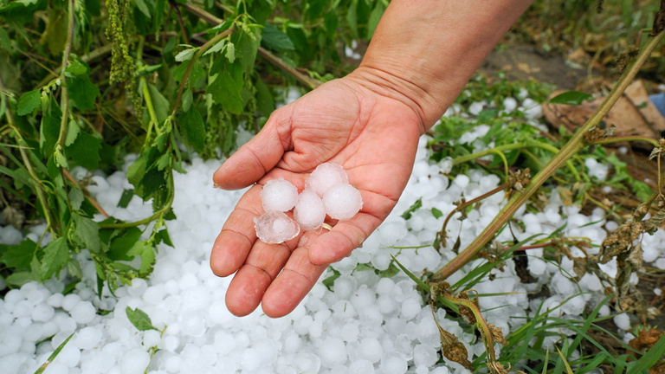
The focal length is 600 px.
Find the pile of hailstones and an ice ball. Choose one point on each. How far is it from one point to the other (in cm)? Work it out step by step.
Pile of hailstones: at (306, 203), depth ≈ 41.7 cm
Ice ball: at (275, 227), depth ≈ 39.0 cm
Offset across the image ≈ 2.4 cm
Depth offset = 41.7 − 39.0 = 2.7 cm
Straight-line distance = √(offset across the image² + depth offset²) = √(2.4² + 2.7²) = 3.6 cm
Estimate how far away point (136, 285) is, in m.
0.444
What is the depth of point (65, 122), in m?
0.401
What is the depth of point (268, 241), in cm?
38.7
